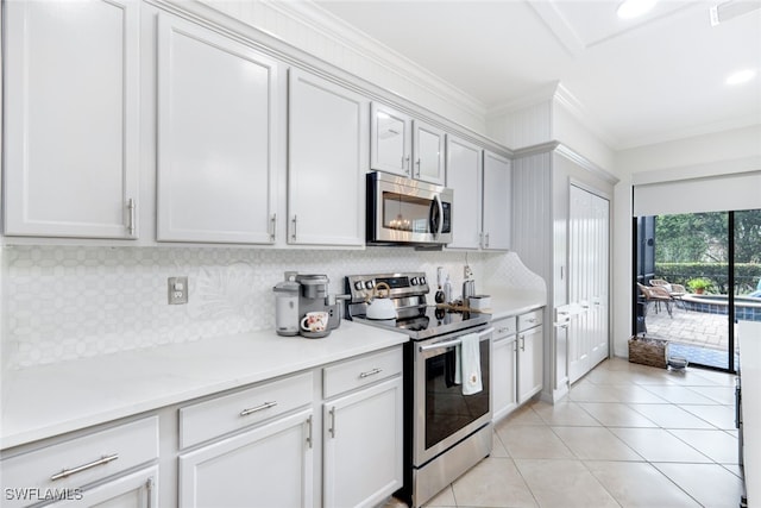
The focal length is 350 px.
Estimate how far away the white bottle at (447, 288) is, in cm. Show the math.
Edges: (447, 274), (448, 303)
Actual span ≈ 24.7 cm
Span in the image = √((448 − 447)² + (303 − 274)²) = 29 px
Depth = focal length × actual span / span in the image = 350 × 24.7 / 29 = 298.1 cm
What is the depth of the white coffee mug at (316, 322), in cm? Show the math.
Edges: (300, 322), (328, 322)
Actual span ≈ 14.5 cm
Span in the image = 328 − 300 = 28 px
Depth = focal length × actual span / span in the image = 350 × 14.5 / 28 = 181.2 cm
